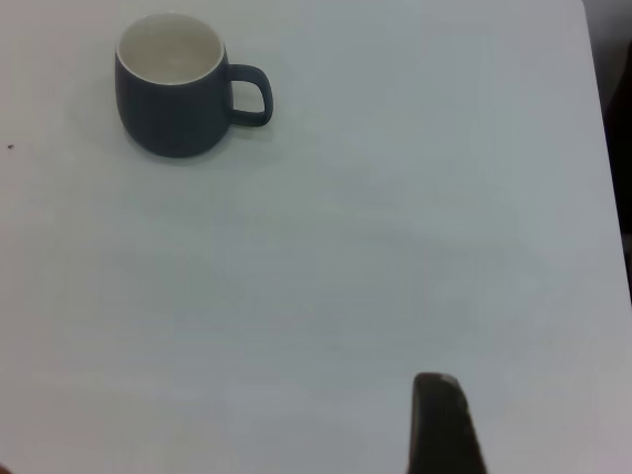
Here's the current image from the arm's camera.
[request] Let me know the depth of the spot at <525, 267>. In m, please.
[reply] Close to 0.542 metres.
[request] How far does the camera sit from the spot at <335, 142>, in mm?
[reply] Estimated at 584 millimetres.
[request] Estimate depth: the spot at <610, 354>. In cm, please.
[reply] About 51.2 centimetres from the camera.
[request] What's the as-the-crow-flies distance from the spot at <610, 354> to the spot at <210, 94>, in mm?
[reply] Somewhere around 359 millimetres.
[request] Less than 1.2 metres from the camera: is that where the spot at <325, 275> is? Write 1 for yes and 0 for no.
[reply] 1
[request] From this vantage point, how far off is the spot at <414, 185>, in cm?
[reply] 57.0 centimetres, roughly.
